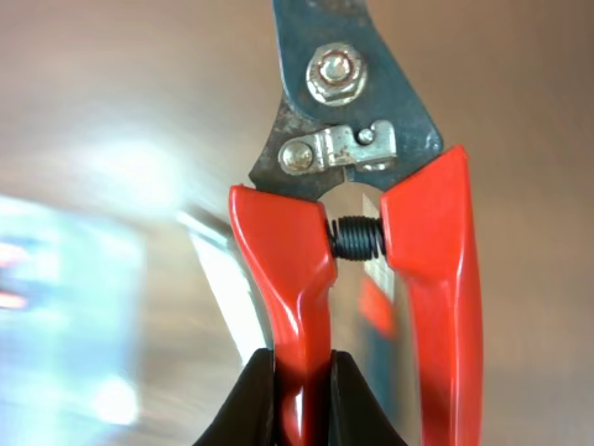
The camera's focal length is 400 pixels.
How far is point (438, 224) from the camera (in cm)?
7.5
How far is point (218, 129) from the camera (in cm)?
29.0
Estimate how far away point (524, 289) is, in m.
0.23
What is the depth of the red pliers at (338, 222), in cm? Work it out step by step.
Physical size ≈ 4.6 cm
Edge pixels: (232, 222), (472, 222)
Size in pixels = 472 - 232 = 240 px
Distance = focal length × physical size / size in pixels = 400 × 4.6 / 240 = 7.7 cm
